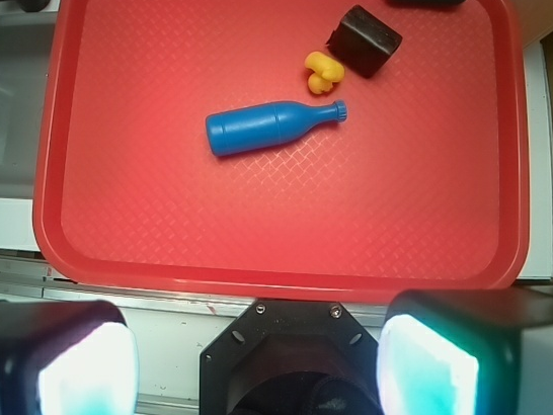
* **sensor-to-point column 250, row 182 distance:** 30.9 cm
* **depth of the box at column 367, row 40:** 28.8 cm
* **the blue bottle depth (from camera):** 28.7 cm
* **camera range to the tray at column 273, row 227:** 30.7 cm
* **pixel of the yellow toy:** column 323, row 72
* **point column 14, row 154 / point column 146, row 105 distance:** 15.9 cm
